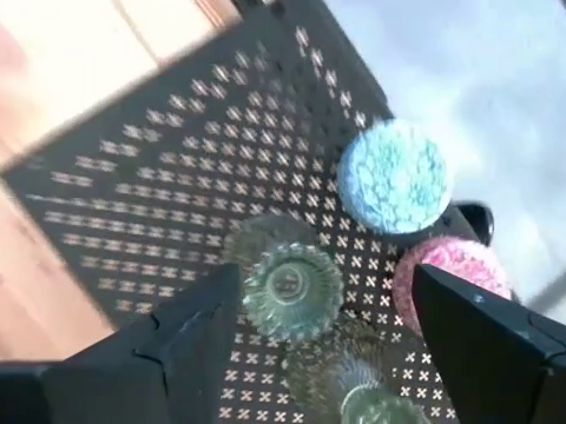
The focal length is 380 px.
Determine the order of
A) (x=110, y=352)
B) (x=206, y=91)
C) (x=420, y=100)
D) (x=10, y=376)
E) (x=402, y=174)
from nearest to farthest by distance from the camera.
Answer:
(x=10, y=376), (x=110, y=352), (x=402, y=174), (x=206, y=91), (x=420, y=100)

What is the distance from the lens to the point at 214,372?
0.08 metres

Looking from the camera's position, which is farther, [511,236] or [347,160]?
[511,236]

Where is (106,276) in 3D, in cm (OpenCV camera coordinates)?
(-10.2, 3.7, 22.5)

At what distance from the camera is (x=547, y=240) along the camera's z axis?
126.0 centimetres

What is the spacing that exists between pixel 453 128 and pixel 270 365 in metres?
1.21

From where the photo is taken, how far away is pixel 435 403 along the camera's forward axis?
9.65 inches

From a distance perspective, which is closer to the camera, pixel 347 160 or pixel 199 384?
pixel 199 384

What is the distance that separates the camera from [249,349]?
0.23 meters

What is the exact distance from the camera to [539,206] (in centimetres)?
126.0

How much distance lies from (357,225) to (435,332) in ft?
0.50

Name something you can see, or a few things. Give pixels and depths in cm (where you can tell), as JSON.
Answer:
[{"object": "light-blue holder", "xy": [393, 178], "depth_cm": 20.7}, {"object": "green holder", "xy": [290, 286]}, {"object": "pink holder", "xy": [458, 256], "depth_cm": 20.5}]

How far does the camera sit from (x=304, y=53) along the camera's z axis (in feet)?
0.79

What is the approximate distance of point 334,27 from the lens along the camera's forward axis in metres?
0.24

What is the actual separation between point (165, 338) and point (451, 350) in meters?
0.06

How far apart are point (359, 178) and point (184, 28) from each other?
26.4 cm

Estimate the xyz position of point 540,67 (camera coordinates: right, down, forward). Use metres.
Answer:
(0.887, -0.497, 1.272)

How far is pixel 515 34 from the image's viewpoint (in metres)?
1.26
